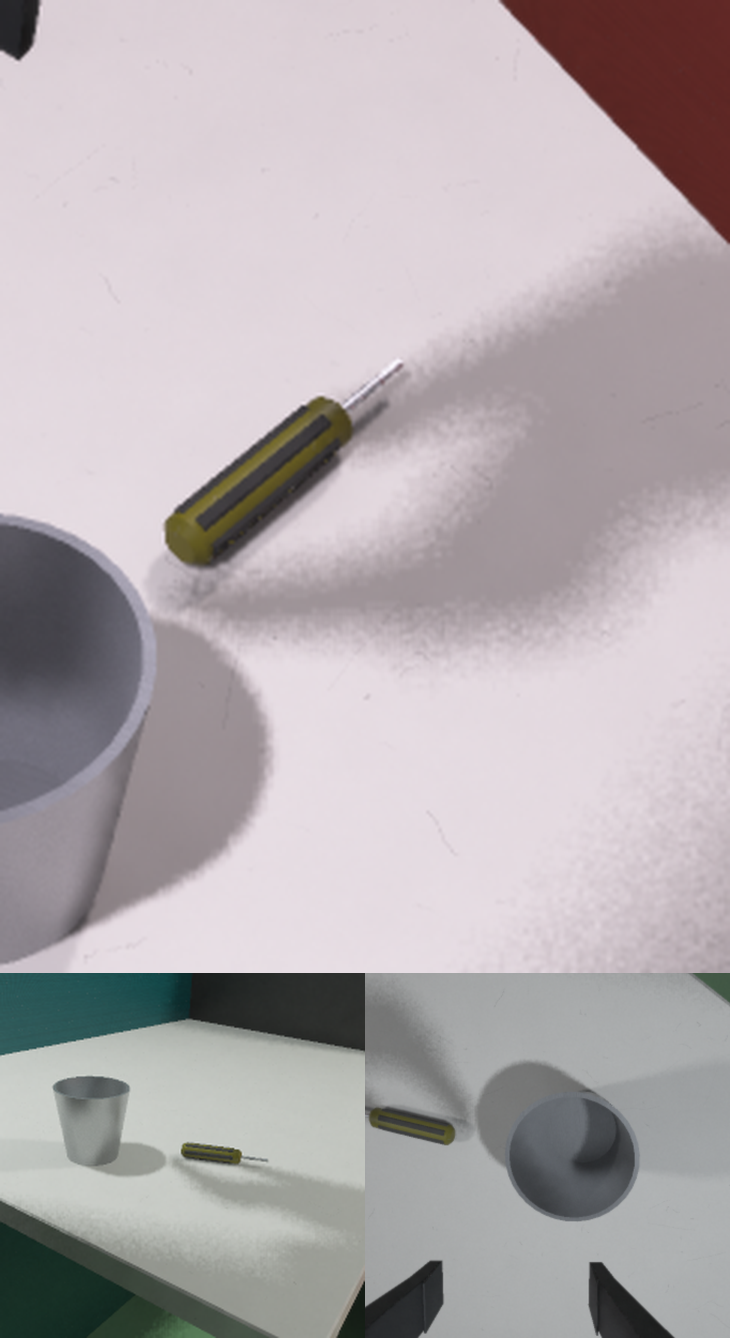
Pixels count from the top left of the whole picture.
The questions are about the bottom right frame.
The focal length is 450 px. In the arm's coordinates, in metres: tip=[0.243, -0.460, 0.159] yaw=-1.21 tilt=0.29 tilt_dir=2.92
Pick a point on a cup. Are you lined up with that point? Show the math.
Cup: at (572, 1156)
Going straight down, the gripper lands at: (575, 1136)
Gap right in the image ≈ -0.002 m
Gap up in the image ≈ -0.017 m
Image right, in the arm's axes = (cos(yaw), sin(yaw)) = (cos(-1.21), sin(-1.21)) = (0.353, -0.936)
Image up, in the arm's axes = (-sin(yaw), cos(yaw)) = (0.936, 0.353)
Move = gap right × image right + gap up × image up = -0.002 × (0.353, -0.936) + (-0.017) × (0.936, 0.353) = (-0.017, -0.004) m
New position = tip + move = (0.243, -0.460) + (-0.017, -0.004) = (0.226, -0.464) m
Length of the move = √((-0.017)² + (-0.004)²) = 0.017 m
Lined up (within 0.02 m)? 0.017 < 0.02, so yes
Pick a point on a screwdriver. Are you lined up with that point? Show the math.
Screwdriver: at (408, 1125)
Going straight down, the gripper lands at: (575, 1136)
Gap right in the image ≈ -0.138 m
Gap up in the image ≈ 0.006 m
Image right, in the arm's axes = (cos(yaw), sin(yaw)) = (cos(-1.21), sin(-1.21)) = (0.353, -0.936)
Image up, in the arm's axes = (-sin(yaw), cos(yaw)) = (0.936, 0.353)
Move = gap right × image right + gap up × image up = -0.138 × (0.353, -0.936) + 0.006 × (0.936, 0.353) = (-0.043, 0.131) m
New position = tip + move = (0.243, -0.460) + (-0.043, 0.131) = (0.200, -0.329) m
Length of the move = √((-0.043)² + 0.131²) = 0.138 m
Lined up (within 0.02 m)? 0.138 ≥ 0.02, so no
